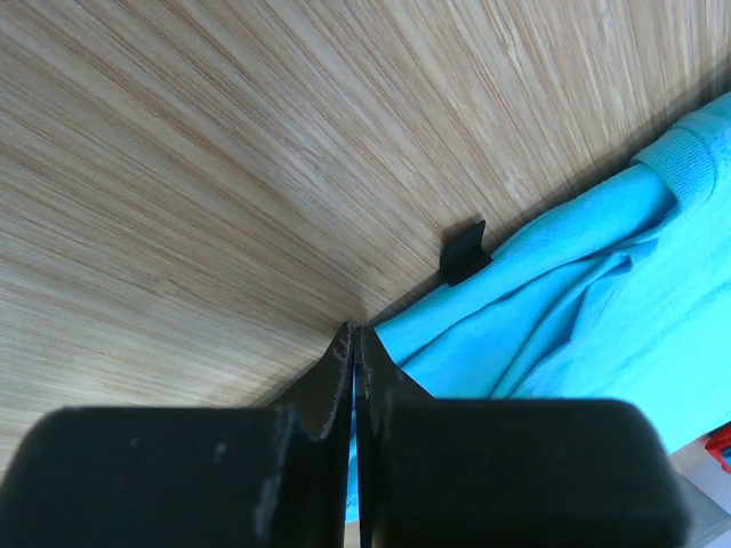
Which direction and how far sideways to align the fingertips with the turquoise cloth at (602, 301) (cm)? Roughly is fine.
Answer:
Right: 10 centimeters
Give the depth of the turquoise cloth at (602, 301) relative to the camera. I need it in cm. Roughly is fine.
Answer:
18 centimeters
